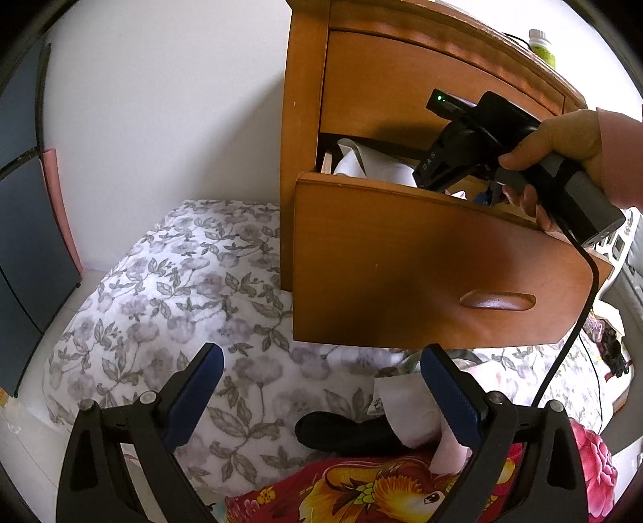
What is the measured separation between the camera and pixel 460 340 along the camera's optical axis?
0.214 metres

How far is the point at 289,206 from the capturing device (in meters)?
0.340

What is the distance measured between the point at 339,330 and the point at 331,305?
3.2cm

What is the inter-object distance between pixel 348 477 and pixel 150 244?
2.082 feet

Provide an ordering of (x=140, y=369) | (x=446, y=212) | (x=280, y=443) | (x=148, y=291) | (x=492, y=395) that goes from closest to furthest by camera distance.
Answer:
(x=492, y=395) < (x=446, y=212) < (x=280, y=443) < (x=140, y=369) < (x=148, y=291)

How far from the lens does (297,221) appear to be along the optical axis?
0.474 ft

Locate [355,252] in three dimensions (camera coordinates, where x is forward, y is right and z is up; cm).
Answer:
(15.7, 2.2, 1.6)

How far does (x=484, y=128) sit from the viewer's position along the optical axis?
0.129 m

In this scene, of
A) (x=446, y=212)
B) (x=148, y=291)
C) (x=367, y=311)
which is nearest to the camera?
(x=446, y=212)

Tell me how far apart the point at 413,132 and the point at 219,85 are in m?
0.607

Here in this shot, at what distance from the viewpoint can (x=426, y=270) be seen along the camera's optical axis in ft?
0.532

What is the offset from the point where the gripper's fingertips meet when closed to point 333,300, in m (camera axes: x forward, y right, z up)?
(0.054, 0.010, 0.017)

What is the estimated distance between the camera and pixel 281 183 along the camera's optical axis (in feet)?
1.047

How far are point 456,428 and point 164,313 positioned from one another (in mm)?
442

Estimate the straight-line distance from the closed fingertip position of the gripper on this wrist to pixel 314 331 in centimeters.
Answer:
8.1

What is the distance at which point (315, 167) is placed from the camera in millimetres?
303

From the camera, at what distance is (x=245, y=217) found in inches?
25.20

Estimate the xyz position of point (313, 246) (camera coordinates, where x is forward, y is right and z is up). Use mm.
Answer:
(156, -4, 19)

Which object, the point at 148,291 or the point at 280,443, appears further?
the point at 148,291

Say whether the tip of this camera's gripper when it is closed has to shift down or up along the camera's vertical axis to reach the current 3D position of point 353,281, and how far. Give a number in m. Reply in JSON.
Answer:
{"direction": "up", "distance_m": 0.032}

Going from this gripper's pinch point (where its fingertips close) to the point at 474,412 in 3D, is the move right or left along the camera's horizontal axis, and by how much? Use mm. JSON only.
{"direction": "right", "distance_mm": 51}

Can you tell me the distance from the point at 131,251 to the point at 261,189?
0.429 m

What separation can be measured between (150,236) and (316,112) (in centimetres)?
54.7

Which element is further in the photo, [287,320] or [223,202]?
[223,202]

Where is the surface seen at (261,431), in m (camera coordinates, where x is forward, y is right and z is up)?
(0.250, -0.071, -0.188)

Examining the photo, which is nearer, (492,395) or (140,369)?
(492,395)

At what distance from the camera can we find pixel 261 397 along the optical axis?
0.938ft
